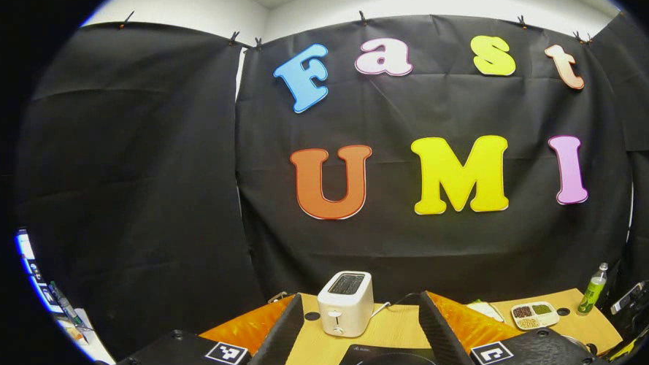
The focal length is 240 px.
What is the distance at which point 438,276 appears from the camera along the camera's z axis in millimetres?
689

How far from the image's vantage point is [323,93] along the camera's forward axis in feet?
2.834

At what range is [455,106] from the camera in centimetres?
68.6

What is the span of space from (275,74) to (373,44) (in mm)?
446

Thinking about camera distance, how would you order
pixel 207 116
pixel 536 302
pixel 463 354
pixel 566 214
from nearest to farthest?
pixel 463 354
pixel 536 302
pixel 566 214
pixel 207 116

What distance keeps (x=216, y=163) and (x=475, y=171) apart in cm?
95.0

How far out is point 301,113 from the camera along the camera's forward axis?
90.1cm

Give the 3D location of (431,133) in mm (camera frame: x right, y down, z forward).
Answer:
(359, -195, 722)

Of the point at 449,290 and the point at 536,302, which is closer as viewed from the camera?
the point at 536,302

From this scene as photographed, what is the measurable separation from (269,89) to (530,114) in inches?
41.98

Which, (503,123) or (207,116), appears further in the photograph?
(207,116)

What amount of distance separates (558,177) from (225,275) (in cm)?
134.4

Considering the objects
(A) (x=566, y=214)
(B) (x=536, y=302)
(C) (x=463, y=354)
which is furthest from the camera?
(A) (x=566, y=214)

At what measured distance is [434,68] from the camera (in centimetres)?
69.7

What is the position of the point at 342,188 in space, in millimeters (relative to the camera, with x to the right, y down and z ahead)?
(65, 25, 830)

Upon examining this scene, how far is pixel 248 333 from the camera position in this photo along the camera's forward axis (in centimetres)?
8.9

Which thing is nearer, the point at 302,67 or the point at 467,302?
the point at 467,302

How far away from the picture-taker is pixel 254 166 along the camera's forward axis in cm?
92.5

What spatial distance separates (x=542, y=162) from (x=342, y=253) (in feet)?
2.734

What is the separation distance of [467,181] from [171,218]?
1030 millimetres

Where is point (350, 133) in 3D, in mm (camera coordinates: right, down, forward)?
(88, -204, 827)

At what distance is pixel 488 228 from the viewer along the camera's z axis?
63.1cm

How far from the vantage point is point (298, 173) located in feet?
2.887
